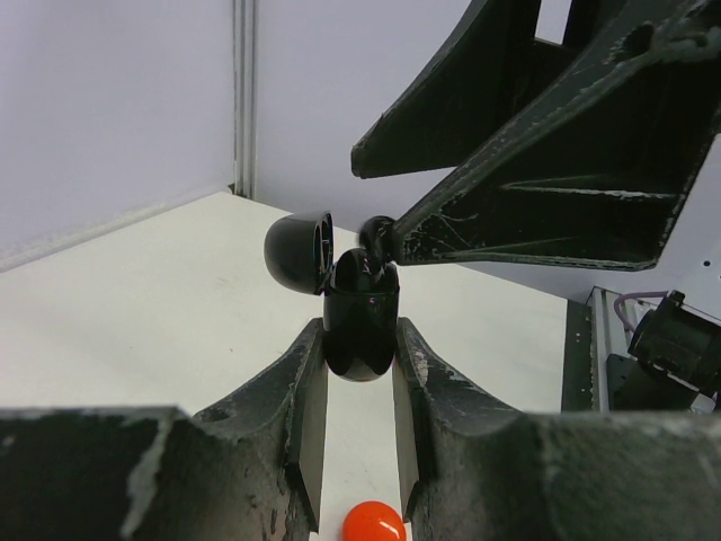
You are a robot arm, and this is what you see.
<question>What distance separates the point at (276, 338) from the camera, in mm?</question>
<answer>Estimated at 528 mm.</answer>
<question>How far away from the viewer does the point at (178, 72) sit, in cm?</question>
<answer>It's roughly 73.0 cm from the lens.</answer>
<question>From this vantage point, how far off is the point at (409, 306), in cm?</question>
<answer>Roughly 63.3 cm.</answer>
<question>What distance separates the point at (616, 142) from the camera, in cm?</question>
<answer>12.1 cm.</answer>
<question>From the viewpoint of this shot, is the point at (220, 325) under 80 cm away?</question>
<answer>yes</answer>
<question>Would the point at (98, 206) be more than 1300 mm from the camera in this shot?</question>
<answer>no</answer>
